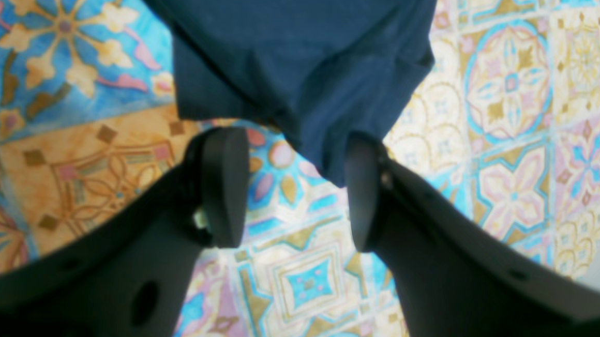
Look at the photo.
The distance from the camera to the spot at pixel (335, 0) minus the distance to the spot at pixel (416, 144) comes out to -34 millimeters.
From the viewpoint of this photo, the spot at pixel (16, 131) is 127 millimeters away.
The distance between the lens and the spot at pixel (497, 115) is 215 millimeters.
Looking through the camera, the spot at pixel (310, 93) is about 145 millimeters away.
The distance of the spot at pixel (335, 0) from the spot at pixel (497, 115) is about 149 millimeters.
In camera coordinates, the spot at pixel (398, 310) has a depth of 217 millimeters.
